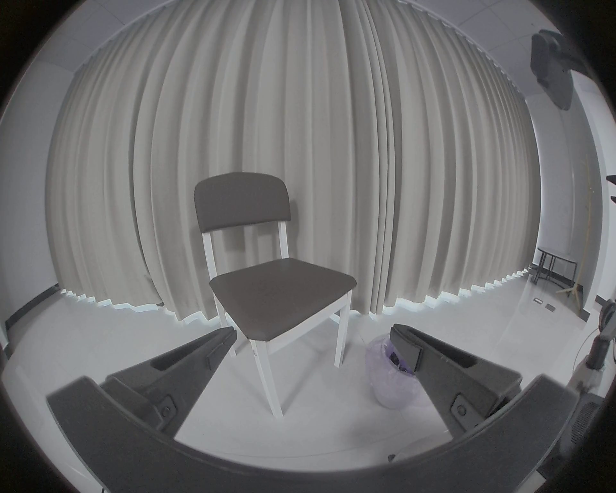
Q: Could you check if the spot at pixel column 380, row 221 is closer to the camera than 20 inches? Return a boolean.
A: False
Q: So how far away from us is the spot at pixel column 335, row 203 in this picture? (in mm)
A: 818 millimetres.
